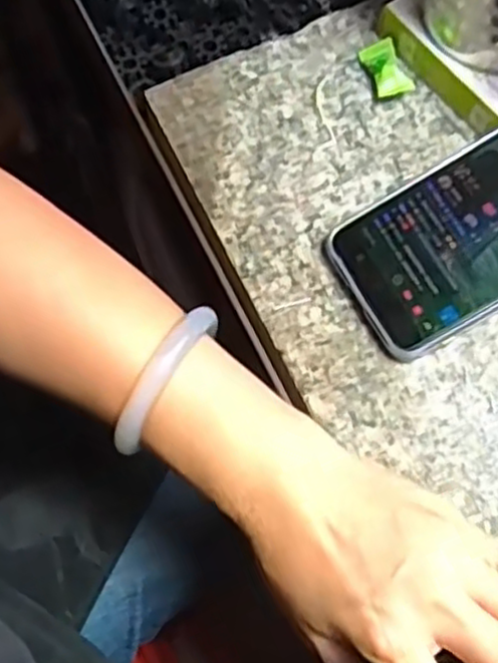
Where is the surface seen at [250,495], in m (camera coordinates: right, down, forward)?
(0.001, 0.065, 0.273)

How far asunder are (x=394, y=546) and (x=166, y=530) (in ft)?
0.704

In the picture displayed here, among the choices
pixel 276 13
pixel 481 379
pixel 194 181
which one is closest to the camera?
pixel 481 379

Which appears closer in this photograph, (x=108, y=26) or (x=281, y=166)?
(x=281, y=166)

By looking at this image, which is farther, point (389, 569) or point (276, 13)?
point (276, 13)

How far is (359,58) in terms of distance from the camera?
16.00 inches

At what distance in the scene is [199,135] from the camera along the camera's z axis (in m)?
0.390

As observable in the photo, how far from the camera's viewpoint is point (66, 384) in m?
0.280

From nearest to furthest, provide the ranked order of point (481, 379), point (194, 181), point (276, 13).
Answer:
point (481, 379) → point (194, 181) → point (276, 13)

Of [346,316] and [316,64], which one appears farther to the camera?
[316,64]

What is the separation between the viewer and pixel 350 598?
0.821ft

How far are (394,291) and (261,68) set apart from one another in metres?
0.152

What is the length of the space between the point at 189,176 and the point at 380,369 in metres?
0.140

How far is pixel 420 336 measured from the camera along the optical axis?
0.327m

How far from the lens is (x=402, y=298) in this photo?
33.4cm

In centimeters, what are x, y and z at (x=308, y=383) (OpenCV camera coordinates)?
(2.8, 2.6, 33.1)

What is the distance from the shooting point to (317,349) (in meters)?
0.337

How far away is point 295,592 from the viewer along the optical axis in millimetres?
265

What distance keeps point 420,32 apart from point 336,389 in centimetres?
19.2

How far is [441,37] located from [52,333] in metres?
0.253

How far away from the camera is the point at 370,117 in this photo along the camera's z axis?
39.1 centimetres

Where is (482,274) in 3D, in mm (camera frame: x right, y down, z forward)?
(107, -24, 330)

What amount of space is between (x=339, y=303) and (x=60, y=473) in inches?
9.23
